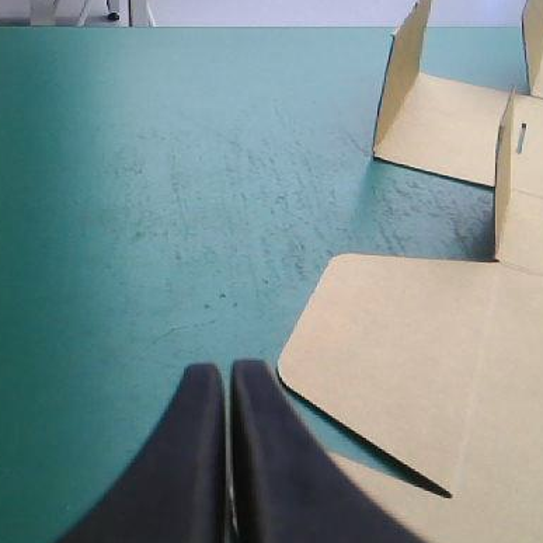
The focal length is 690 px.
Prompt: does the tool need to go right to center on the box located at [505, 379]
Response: Yes

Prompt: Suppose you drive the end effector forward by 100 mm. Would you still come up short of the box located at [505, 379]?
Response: Yes

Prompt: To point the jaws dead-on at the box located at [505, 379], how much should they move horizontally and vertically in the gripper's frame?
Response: Right by 152 mm, then down by 134 mm

